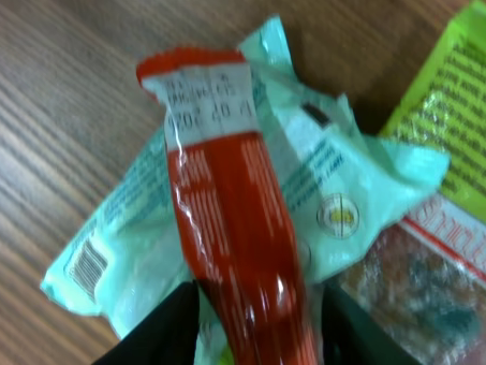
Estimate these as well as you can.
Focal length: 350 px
Distance from the end of the fingers to the barcode located at (89, 264), please. Measure in millimetres. Reply in plain English.
Answer:
Distance from the fingertips to the barcode located at (89, 264): 57 millimetres.
